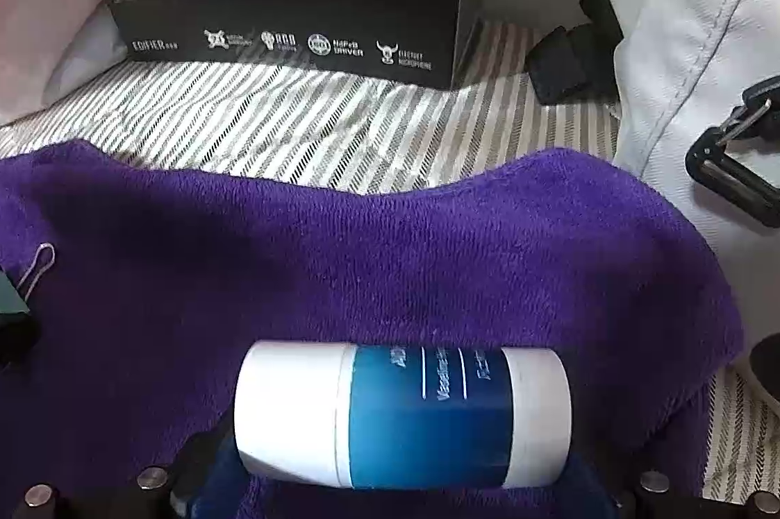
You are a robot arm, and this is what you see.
Q: How much distance separates the camera from the bottle? Roughly is fine.
A: Approximately 8 cm
Q: How much distance separates the camera from the blue label? Roughly is fine.
A: Approximately 8 cm
Q: How wide is the blue label from the gripper's point of view? Roughly is fine.
A: Approximately 3 cm
Q: distance the bottle at pixel (324, 415) and the blue label at pixel (431, 415)
Roughly is fine.
A: Approximately 2 cm
